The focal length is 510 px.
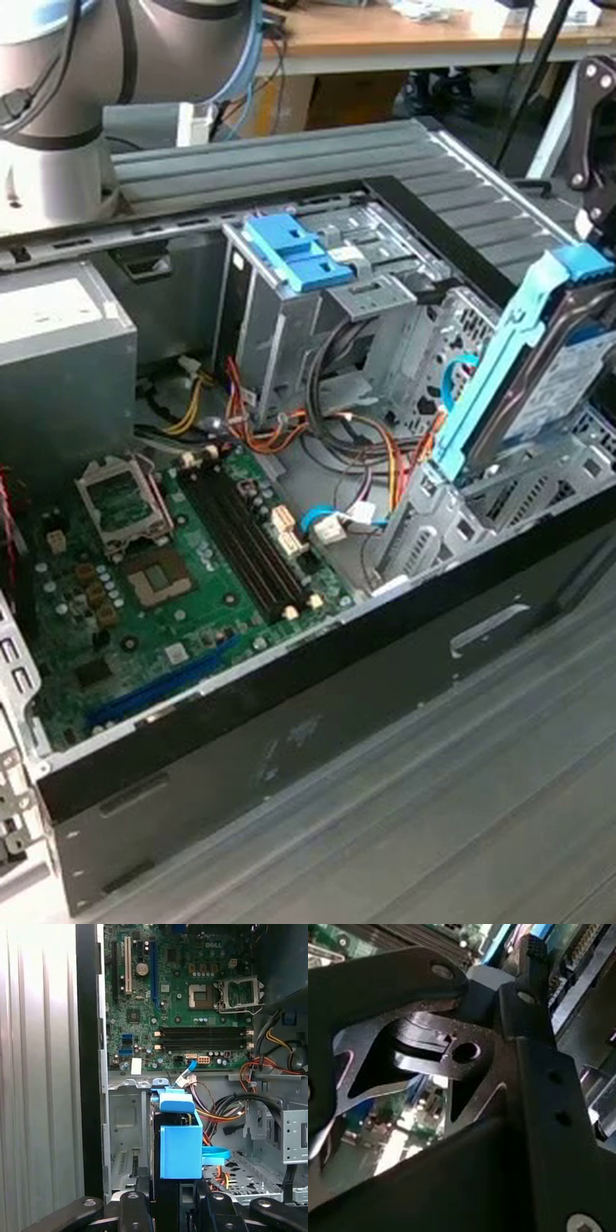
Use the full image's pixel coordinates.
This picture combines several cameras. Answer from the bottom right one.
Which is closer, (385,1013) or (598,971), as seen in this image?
(385,1013)

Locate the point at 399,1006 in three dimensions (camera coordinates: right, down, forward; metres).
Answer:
(-0.012, -0.014, 0.096)

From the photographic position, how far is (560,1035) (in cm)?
14.6

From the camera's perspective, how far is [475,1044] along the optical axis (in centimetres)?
11.7

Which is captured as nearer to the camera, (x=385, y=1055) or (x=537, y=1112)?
(x=537, y=1112)

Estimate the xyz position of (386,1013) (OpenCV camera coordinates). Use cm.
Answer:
(-1.3, -1.2, 9.4)

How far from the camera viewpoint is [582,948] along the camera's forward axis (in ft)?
0.445

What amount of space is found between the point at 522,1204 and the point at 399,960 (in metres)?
0.059

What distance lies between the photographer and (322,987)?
92 millimetres

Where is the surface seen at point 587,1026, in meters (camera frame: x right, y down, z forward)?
(0.037, -0.015, 0.144)

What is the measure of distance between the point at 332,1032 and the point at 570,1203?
0.045 metres

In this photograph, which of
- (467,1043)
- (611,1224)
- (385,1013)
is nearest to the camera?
(611,1224)

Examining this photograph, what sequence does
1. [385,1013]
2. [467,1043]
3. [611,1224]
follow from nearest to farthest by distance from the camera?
[611,1224], [385,1013], [467,1043]

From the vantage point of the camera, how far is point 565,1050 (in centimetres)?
14.7

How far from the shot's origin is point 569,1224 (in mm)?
66

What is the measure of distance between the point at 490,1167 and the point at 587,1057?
0.256 feet

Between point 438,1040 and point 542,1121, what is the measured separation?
0.041m

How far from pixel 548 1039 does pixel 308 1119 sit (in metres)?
0.055

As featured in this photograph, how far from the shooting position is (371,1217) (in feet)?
0.218

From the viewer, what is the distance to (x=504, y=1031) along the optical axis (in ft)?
0.351

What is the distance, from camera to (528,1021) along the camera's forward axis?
11.2 centimetres

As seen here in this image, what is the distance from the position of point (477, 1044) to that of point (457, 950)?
0.315 metres
